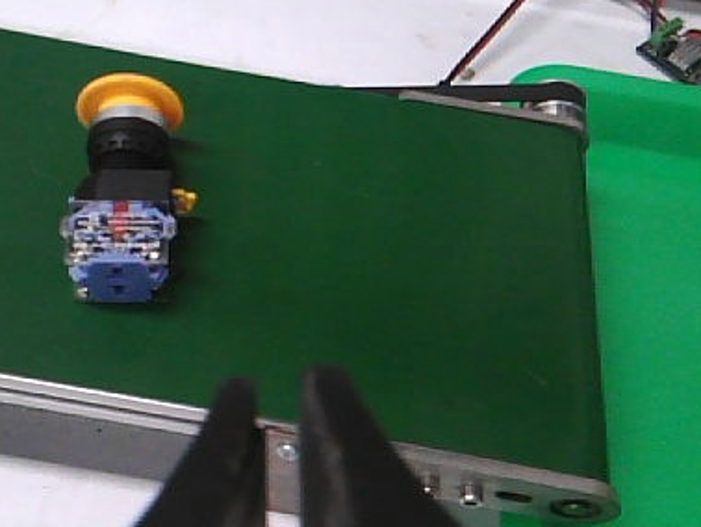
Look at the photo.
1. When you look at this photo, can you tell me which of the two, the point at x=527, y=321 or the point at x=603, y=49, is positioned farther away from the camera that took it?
the point at x=603, y=49
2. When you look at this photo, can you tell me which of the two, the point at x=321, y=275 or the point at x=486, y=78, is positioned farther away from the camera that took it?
the point at x=486, y=78
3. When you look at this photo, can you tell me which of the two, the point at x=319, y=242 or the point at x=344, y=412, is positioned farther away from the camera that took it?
the point at x=319, y=242
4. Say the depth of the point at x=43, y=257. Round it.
approximately 31 cm
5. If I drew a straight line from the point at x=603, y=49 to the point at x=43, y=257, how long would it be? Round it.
approximately 34 cm
